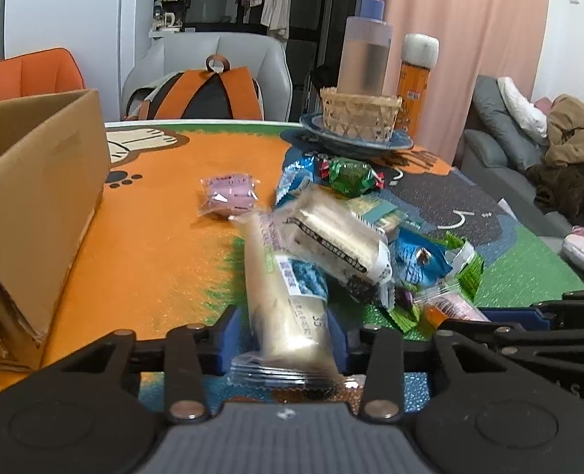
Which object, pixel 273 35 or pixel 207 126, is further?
pixel 273 35

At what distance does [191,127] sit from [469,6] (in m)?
1.89

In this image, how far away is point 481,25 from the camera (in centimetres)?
145.8

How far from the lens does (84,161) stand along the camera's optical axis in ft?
0.65

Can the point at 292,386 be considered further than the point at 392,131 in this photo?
No

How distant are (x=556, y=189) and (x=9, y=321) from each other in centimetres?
190.4

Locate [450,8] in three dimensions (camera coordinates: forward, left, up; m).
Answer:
(1.361, -0.889, 1.264)

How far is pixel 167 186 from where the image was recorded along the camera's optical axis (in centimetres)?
30.3

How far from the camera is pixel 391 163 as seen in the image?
436mm

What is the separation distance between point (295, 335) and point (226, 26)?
337.4cm

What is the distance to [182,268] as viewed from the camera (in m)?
0.21

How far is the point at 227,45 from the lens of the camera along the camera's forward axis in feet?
2.69

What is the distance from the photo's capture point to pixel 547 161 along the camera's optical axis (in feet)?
4.64

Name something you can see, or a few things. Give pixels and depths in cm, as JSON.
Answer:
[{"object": "long cream bread bar", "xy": [284, 315], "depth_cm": 13.2}, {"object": "white wafer pack", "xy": [339, 239], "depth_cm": 16.6}]

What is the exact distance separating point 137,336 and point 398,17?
5.834 feet

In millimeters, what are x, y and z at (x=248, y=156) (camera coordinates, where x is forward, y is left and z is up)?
(390, 52, 97)

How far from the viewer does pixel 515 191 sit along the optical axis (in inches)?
57.69

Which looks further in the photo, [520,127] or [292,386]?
[520,127]
